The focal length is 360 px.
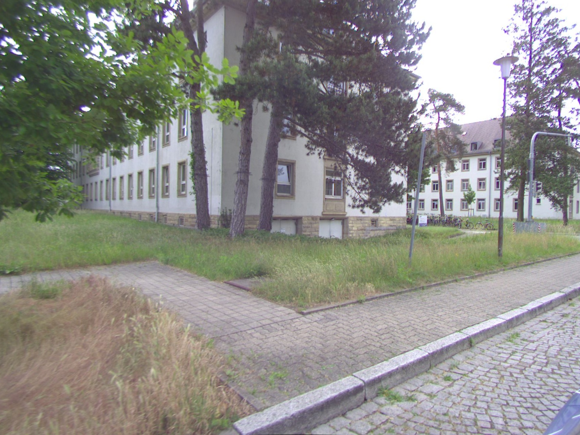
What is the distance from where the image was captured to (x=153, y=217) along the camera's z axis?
26.9 m

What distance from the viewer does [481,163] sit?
207 feet

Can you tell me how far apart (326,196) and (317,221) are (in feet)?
5.48

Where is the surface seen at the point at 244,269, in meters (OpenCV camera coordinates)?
(-0.88, 0.96, 6.98)

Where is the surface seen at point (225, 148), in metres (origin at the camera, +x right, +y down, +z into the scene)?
(-3.34, -3.46, 18.71)

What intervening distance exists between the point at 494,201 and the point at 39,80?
69.0 meters

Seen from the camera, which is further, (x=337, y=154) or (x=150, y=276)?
(x=337, y=154)

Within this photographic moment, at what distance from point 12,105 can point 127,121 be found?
116cm

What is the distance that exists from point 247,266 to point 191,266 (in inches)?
64.0

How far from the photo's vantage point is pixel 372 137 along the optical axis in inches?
527

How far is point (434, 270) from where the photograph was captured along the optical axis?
24.6ft

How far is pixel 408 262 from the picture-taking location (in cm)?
738

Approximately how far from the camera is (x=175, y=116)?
3.74m

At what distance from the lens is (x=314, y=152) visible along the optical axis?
22.6 meters

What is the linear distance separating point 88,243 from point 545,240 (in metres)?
16.9

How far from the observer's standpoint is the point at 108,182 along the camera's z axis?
1485 inches

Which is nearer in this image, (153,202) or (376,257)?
(376,257)

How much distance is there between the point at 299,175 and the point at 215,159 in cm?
532

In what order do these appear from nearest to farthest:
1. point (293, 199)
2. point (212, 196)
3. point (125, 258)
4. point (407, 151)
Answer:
point (125, 258) → point (407, 151) → point (212, 196) → point (293, 199)

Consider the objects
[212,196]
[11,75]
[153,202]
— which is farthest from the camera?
[153,202]

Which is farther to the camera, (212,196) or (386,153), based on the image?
(212,196)

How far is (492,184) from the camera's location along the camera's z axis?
201 feet

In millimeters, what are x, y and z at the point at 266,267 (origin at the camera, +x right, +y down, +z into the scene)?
(-451, 952, 7116)
